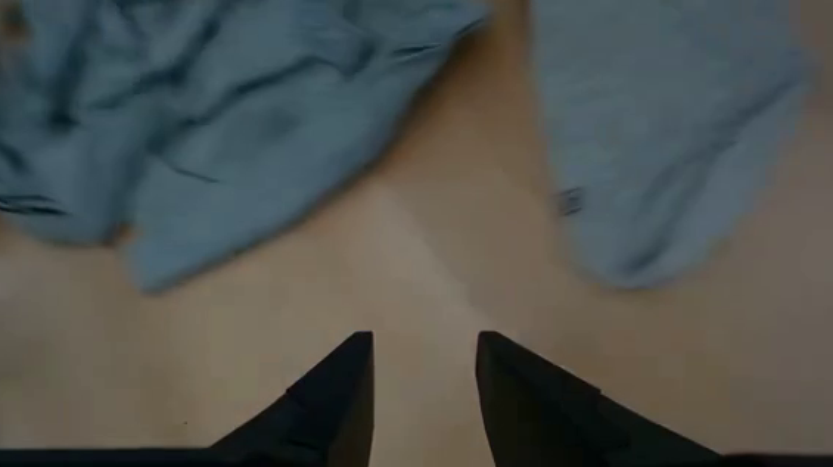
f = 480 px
1. What would it take, sideways and vertically, for the arm to point at the small grey cloth at <673, 74> in centimetres? Round it.
Adjust 10 centimeters to the right and 6 centimeters up.
2. What's the z-distance of the small grey cloth at <673, 74> from the camera in centimetres? Round it.
Somewhere near 18 centimeters.
